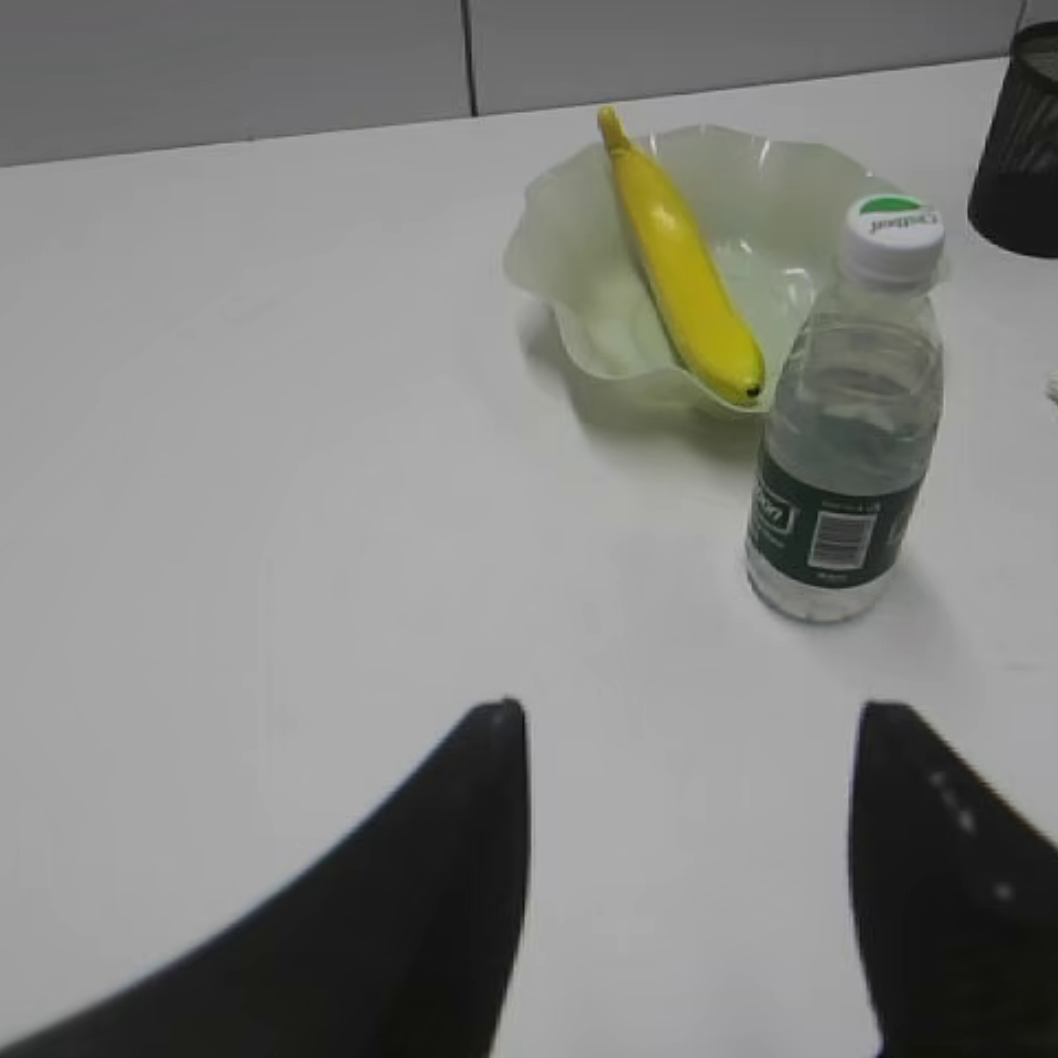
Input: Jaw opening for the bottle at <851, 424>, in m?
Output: About 0.055 m.
